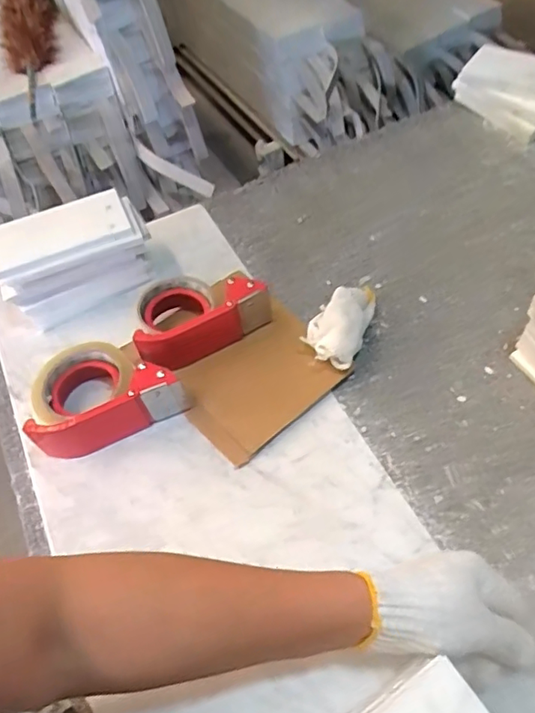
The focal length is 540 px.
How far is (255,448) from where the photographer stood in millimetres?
531

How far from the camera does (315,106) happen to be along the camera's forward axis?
1.771m

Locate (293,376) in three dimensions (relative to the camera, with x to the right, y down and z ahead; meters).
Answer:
(0.027, 0.021, 0.567)

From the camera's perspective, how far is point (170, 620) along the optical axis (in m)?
0.317

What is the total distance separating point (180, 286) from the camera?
594 mm

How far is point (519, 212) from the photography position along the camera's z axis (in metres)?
0.723

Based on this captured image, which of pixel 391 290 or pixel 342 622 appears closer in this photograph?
pixel 342 622

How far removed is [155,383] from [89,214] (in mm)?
219

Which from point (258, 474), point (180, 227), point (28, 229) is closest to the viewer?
point (258, 474)

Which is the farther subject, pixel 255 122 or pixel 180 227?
pixel 255 122

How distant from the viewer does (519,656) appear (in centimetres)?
37.4

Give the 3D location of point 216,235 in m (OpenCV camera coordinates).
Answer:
(-0.066, -0.156, 0.702)

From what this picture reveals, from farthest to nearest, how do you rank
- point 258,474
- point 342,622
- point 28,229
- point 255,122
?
point 255,122, point 28,229, point 258,474, point 342,622

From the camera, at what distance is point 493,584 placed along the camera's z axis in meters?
0.392

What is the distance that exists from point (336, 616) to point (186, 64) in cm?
261.4

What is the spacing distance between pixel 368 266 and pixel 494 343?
0.585 feet

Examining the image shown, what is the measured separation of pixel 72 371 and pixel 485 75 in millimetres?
753

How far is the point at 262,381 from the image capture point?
568 millimetres

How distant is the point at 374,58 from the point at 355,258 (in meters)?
1.467

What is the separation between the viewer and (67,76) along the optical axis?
1.489 meters

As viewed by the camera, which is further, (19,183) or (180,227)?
(19,183)

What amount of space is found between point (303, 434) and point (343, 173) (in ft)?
1.438

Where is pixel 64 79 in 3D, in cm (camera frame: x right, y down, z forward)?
(-55.3, -75.5, 148.2)
